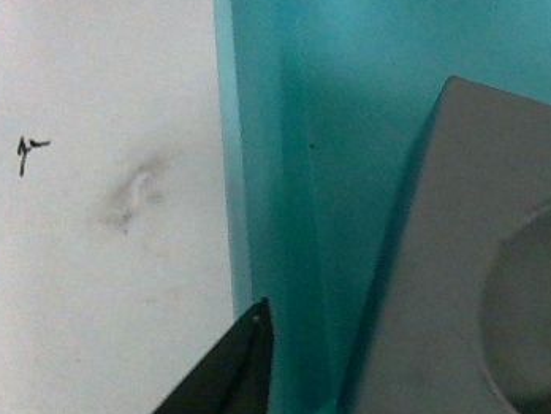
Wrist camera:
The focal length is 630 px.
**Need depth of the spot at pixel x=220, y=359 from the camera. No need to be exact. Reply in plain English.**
The spot at pixel x=220, y=359 is at a depth of 88 mm.

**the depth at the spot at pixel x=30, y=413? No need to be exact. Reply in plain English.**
In camera coordinates, the spot at pixel x=30, y=413 has a depth of 230 mm.

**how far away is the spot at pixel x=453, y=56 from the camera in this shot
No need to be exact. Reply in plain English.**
From the lens, the spot at pixel x=453, y=56 is about 228 mm away.

